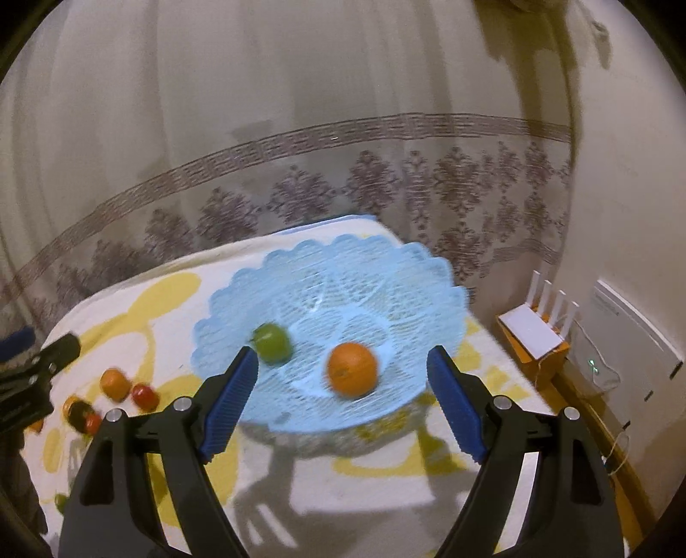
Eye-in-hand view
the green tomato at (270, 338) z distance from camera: 8.3 inches.
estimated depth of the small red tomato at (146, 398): 7.3 inches.
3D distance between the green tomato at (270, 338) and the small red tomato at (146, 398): 5.8 inches.
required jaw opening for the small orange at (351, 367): 1.3 inches.
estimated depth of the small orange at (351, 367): 6.6 inches.
